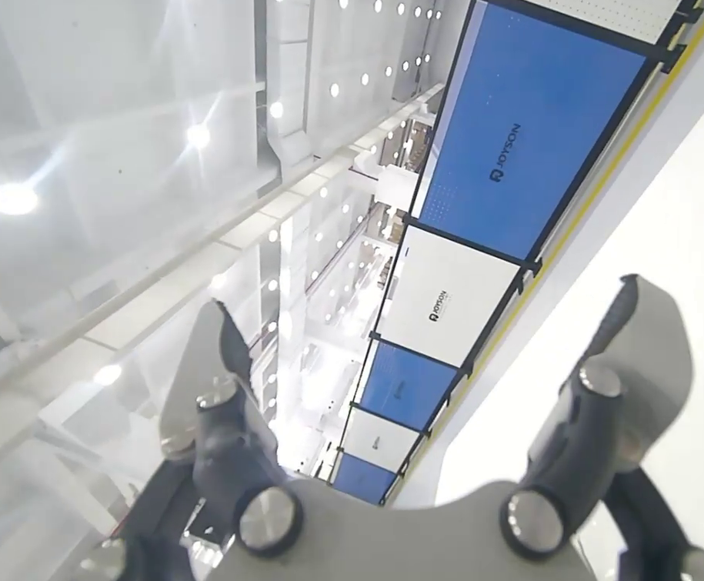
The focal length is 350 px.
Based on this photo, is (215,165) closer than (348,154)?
Yes

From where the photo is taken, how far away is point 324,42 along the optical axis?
4395 mm

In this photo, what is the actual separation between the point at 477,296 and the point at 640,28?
1892 millimetres

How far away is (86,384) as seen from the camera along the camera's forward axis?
398.9cm

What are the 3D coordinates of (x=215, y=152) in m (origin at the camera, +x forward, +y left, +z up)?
(4.500, 1.548, 1.665)

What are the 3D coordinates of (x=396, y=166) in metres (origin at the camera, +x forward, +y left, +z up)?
(5.655, -0.800, 2.092)

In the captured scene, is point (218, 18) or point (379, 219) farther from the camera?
point (379, 219)

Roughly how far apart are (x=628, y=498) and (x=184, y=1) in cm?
423.8

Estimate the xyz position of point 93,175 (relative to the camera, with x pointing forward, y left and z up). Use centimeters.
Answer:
(370.7, 226.3, 107.6)

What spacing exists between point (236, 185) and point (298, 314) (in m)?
2.194

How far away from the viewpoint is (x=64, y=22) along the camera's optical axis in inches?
109.74

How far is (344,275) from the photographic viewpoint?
5.975 meters

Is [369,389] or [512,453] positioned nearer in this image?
[512,453]

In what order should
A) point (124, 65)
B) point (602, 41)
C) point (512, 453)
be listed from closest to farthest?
point (512, 453), point (602, 41), point (124, 65)

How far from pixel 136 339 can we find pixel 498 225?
3.866 m

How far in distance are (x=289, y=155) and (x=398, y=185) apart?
1.680 metres

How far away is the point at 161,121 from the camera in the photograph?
12.525 ft

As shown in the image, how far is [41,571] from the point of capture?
15.174ft

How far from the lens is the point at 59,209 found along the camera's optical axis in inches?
145.07

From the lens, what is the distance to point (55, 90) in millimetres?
3052

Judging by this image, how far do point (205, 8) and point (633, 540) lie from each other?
4.365m

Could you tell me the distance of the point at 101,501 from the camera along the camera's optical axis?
15.669ft

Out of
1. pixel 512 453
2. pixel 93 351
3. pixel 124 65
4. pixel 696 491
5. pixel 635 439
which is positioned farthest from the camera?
pixel 93 351
